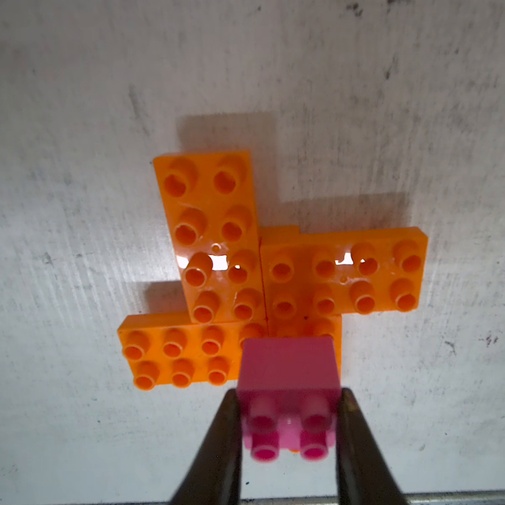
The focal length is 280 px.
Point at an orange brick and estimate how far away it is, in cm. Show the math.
Position in the image: (205, 183)
Endpoints: (201, 154), (219, 322)
Span in pixels = √((219 − 201)² + (322 − 154)²) = 169 px
True span ≈ 6.1 cm
Distance from the camera = focal length × true span / span in pixels = 280 × 6.1 / 169 = 10.1 cm
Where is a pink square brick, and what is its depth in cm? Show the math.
Position in the image: (289, 383)
Endpoints: (238, 400), (339, 398)
Span in pixels = √((339 − 238)² + (400 − 398)²) = 101 px
True span ≈ 3.3 cm
Distance from the camera = focal length × true span / span in pixels = 280 × 3.3 / 101 = 9.1 cm
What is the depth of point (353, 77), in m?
0.106
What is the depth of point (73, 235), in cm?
12.2
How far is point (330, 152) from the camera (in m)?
0.115
